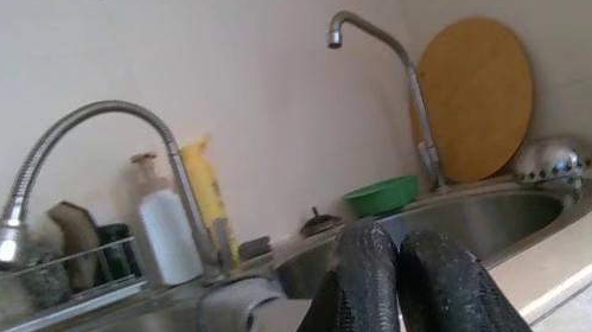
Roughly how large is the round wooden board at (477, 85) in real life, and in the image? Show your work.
Physical span ≈ 28.1 cm
Edges: (462, 20), (498, 169)
Span in the image = √((498 - 462)² + (169 - 20)²) = 153 px
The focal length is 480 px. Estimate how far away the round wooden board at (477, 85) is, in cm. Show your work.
Depth = focal length × physical span / span in the image = 480 × 28.1 / 153 = 88.2 cm
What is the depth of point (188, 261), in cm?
68.5
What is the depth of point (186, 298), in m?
0.620
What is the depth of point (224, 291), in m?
0.579
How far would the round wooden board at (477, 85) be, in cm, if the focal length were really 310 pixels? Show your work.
Depth = focal length × physical span / span in the image = 310 × 28.1 / 153 = 56.9 cm
